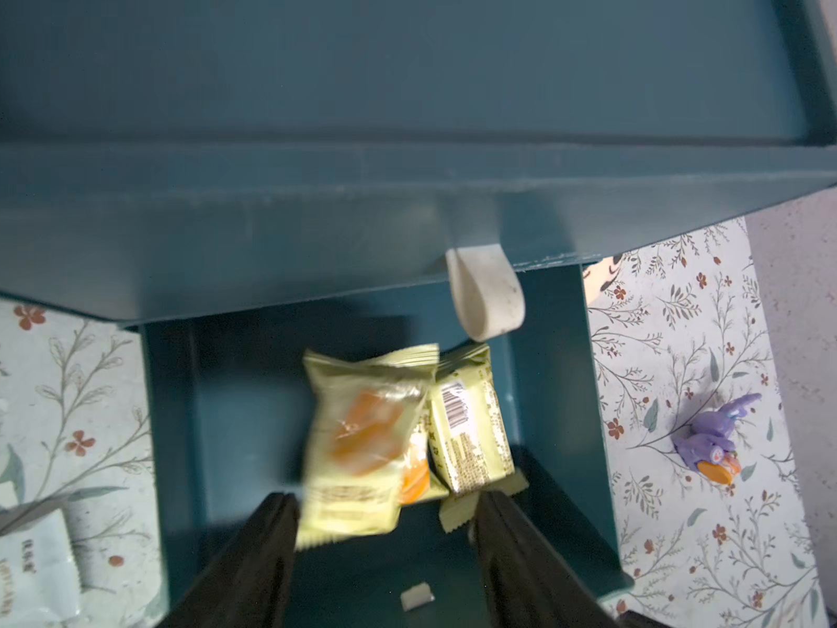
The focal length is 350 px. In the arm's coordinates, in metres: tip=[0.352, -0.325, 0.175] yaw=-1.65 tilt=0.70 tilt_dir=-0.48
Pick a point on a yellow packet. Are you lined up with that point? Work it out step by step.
Yellow packet: at (359, 436)
Spot straight below the gripper: (348, 456)
Gap right in the picture ≈ 0.004 m
Gap up in the picture ≈ 0.008 m
Picture right, in the arm's axes = (cos(yaw), sin(yaw)) = (cos(-1.65), sin(-1.65)) = (-0.079, -0.997)
Picture up, in the arm's axes = (-sin(yaw), cos(yaw)) = (0.997, -0.079)
Move = gap right × picture right + gap up × picture up = 0.004 × (-0.079, -0.997) + 0.008 × (0.997, -0.079) = (0.008, -0.005) m
Goal = tip + move = (0.352, -0.325) + (0.008, -0.005) = (0.360, -0.330) m
Length of the move = √(0.008² + (-0.005)²) = 0.009 m
Lined up (within 0.02 m)? 0.009 < 0.02, so yes
